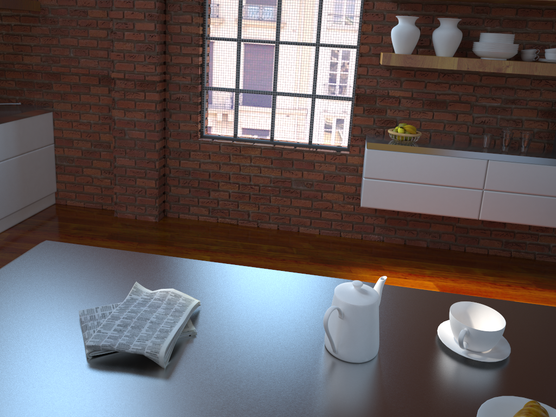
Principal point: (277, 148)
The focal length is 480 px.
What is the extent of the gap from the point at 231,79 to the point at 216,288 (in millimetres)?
6142

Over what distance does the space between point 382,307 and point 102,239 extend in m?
2.85

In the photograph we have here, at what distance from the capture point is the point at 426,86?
3502 mm

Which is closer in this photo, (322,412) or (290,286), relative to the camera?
(322,412)

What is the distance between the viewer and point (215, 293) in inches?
48.1

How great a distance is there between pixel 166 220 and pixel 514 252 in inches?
109

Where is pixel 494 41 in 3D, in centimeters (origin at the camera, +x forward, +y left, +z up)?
(309, -140, 69)

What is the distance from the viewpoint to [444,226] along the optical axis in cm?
370

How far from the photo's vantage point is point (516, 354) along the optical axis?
105cm

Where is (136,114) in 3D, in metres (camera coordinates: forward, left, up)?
(3.77, 1.12, 0.26)

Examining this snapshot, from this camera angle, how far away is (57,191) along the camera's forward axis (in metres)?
4.20

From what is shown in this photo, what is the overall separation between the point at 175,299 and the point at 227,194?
2.83 meters

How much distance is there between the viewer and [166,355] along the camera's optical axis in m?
0.95

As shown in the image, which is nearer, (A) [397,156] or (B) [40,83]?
(A) [397,156]

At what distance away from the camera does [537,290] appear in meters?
3.18

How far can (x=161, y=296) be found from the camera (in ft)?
3.70

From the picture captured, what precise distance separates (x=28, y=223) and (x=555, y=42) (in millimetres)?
4139

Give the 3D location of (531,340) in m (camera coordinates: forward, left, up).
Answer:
(1.10, -0.58, -0.44)

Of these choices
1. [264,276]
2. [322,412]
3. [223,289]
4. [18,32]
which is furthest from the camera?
[18,32]

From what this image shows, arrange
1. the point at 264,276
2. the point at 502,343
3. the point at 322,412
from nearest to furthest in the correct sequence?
the point at 322,412, the point at 502,343, the point at 264,276

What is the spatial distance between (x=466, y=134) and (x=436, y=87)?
0.42 metres

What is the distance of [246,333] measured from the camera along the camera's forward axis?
42.0 inches
